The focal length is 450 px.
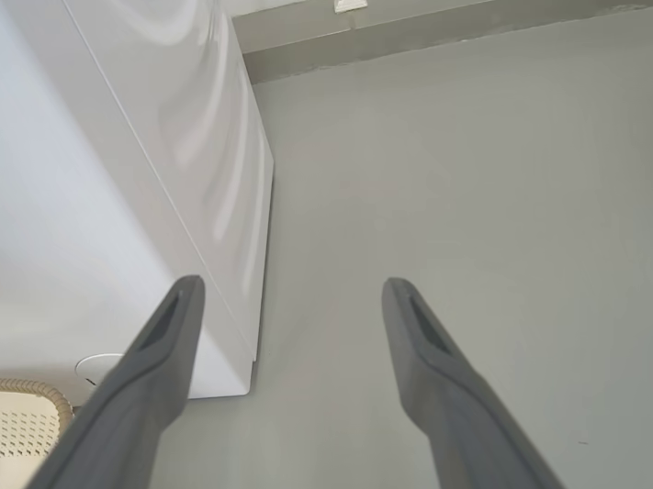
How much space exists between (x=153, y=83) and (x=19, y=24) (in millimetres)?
144

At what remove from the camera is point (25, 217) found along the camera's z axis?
0.28 metres

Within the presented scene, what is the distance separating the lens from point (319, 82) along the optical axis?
1026mm

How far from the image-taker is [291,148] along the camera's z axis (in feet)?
2.79

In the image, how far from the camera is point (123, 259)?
0.32m

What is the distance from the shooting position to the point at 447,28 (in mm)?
998

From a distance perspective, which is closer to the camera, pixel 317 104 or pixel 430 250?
pixel 430 250

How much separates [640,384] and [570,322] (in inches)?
3.39

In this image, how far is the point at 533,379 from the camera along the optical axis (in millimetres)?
478

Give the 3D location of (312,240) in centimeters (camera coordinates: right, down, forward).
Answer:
(-2.3, -0.6, 67.1)

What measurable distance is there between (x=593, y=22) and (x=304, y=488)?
106.1cm

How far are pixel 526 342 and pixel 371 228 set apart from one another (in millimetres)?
257

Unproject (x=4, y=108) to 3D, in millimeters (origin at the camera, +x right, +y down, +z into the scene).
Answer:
(-176, -75, 229)

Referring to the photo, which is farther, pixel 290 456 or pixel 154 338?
pixel 290 456

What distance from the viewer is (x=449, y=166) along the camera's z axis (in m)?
0.74

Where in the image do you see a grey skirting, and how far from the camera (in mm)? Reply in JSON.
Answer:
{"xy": [518, 6], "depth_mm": 975}

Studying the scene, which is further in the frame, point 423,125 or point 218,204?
point 423,125

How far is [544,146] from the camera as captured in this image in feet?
2.41
